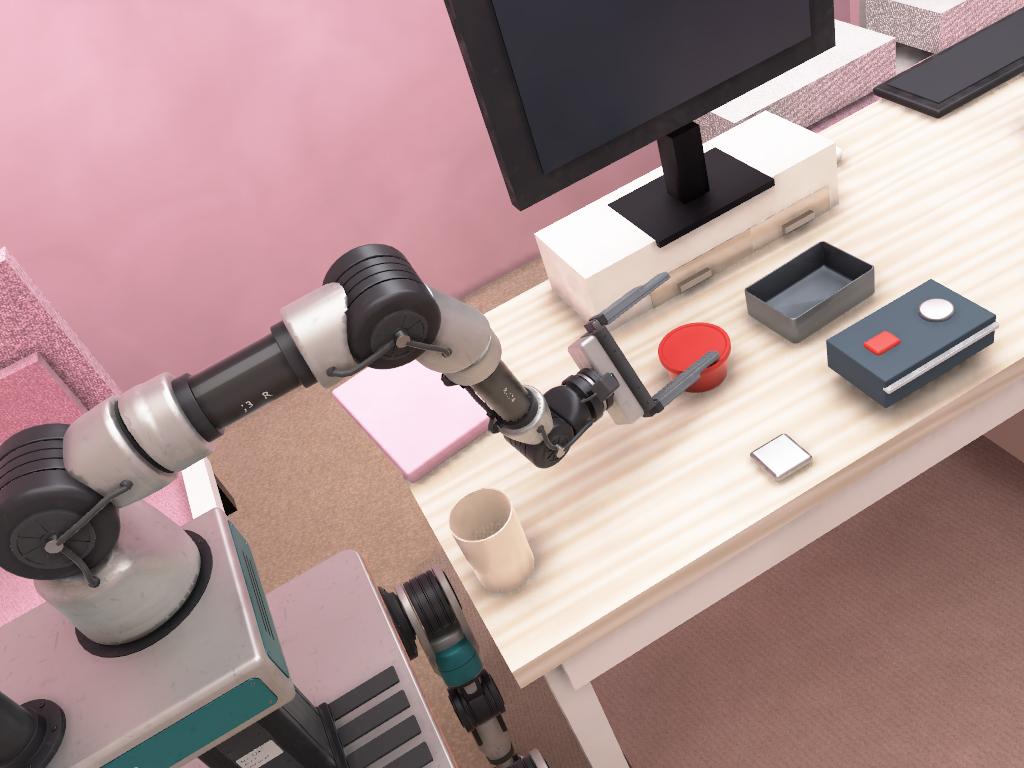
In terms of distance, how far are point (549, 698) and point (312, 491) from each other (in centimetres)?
102.0

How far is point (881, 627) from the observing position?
1780 millimetres

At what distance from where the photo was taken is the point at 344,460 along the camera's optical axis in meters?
2.63

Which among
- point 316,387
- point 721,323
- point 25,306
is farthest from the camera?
point 316,387

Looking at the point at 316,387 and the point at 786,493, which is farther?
the point at 316,387

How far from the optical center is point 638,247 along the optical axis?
139.5cm

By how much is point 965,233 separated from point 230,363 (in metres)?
1.13

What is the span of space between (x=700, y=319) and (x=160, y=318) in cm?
182.4

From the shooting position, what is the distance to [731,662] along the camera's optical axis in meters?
1.82

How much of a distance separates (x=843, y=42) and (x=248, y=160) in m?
1.58

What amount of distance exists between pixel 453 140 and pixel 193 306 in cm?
93.6

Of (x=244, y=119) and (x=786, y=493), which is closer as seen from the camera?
(x=786, y=493)

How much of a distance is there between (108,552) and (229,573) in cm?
13.0

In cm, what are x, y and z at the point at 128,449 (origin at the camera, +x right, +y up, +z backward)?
(-34.6, -5.9, -80.2)

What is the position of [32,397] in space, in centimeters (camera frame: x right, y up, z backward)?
(-90.3, -2.5, -167.6)

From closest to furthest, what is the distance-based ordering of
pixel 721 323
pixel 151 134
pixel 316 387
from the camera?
pixel 721 323
pixel 151 134
pixel 316 387

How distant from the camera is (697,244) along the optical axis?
4.713 ft

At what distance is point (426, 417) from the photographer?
139.3 centimetres

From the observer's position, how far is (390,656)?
1.22 meters

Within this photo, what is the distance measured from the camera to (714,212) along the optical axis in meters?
1.40

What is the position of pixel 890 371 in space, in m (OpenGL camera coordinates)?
(0.479, 0.016, -1.126)

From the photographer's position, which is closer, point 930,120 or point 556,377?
point 556,377

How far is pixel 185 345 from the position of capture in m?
2.72
